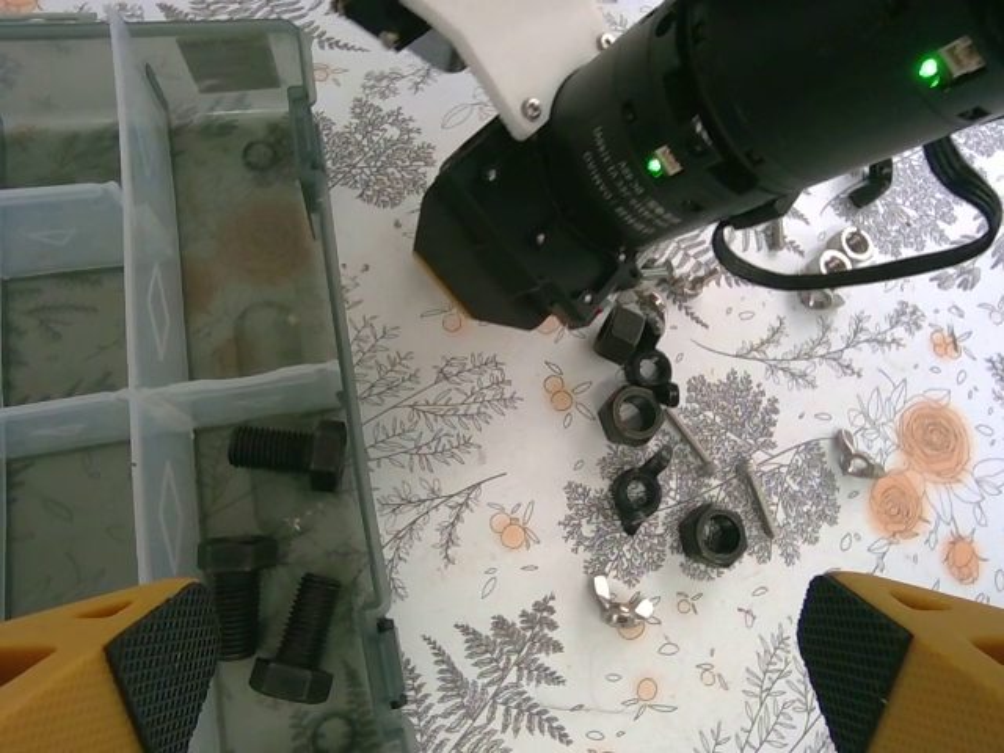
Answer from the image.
- If this photo were printed mirror-reversed across a two-page spread, which page would the black screw at pixel x=316, y=454 be on, left or right? Answer in JSON.
- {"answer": "right"}
- With x increasing rightward in the image, would sorting the list [the black screw at pixel x=316, y=454, the black nut at pixel x=712, y=532] by ascending x leave it unchanged? Answer in JSON.
- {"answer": "yes"}
- To slide the black nut at pixel x=712, y=532 to the horizontal centre of the photo, which way should it move, left or right? Answer in JSON.
- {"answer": "left"}
